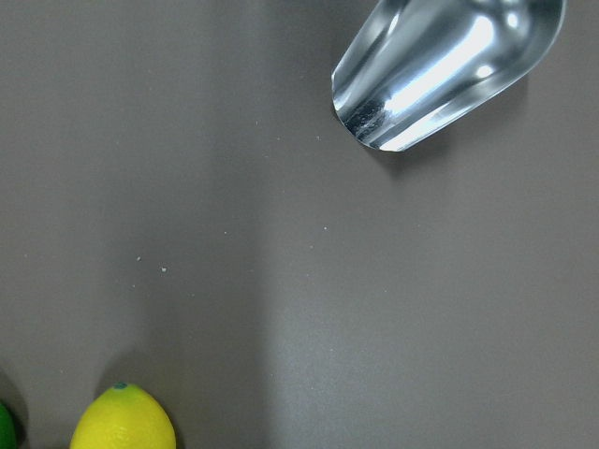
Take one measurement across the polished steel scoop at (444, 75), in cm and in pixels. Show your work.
Physical size ≈ 11.8 cm
Edge pixels: (332, 75), (523, 75)
Apparent size = 523 - 332 = 191 px
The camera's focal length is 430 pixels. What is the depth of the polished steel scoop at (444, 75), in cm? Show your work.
Distance = focal length × physical size / apparent size = 430 × 11.8 / 191 = 26.6 cm
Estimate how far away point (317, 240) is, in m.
0.309
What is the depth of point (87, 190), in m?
0.312
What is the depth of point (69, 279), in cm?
31.7
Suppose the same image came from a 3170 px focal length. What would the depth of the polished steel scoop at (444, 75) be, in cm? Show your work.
Distance = focal length × physical size / apparent size = 3170 × 11.8 / 191 = 195.8 cm
